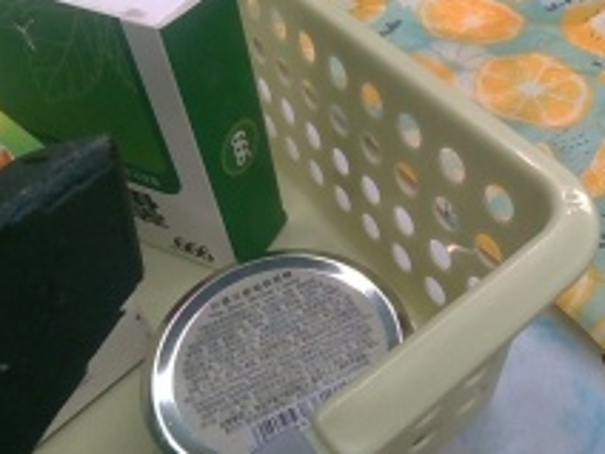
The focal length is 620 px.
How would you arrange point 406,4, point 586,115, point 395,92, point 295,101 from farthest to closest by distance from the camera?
1. point 406,4
2. point 586,115
3. point 295,101
4. point 395,92

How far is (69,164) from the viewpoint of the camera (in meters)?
0.08

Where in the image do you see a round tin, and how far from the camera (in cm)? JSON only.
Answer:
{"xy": [272, 352], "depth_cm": 16.2}

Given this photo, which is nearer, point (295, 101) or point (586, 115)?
point (295, 101)

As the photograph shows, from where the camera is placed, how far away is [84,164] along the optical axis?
3.11 inches

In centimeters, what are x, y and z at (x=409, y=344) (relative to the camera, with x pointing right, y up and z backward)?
(1.7, -1.8, -9.5)

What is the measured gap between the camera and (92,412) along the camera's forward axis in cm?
18.5

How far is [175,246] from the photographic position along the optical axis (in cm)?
21.0

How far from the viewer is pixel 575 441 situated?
162mm

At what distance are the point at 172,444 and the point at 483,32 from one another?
0.22 metres

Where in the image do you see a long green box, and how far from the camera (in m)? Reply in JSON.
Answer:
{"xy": [52, 35], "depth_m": 0.159}

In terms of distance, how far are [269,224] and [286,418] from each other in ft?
0.24

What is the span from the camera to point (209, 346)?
0.17m

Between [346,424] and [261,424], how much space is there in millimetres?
68

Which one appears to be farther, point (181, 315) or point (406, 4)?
point (406, 4)

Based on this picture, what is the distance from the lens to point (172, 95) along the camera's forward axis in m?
0.15

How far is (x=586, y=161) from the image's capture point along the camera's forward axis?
22.1 cm

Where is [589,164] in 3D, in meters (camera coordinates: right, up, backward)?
(0.108, 0.024, -0.220)
